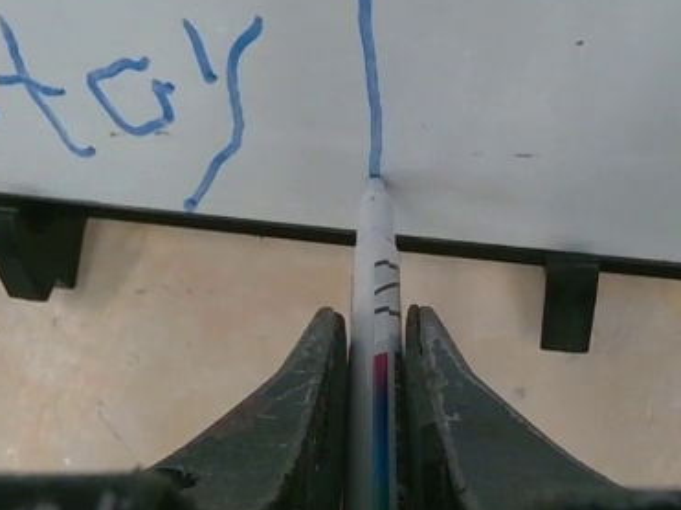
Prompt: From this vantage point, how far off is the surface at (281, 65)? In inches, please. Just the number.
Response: 7.4

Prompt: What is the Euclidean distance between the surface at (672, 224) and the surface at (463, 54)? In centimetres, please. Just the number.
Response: 6.8

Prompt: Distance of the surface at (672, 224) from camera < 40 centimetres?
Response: Yes.

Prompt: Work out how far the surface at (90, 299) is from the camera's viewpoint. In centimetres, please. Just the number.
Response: 25.4

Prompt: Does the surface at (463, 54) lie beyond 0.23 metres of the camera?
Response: No.

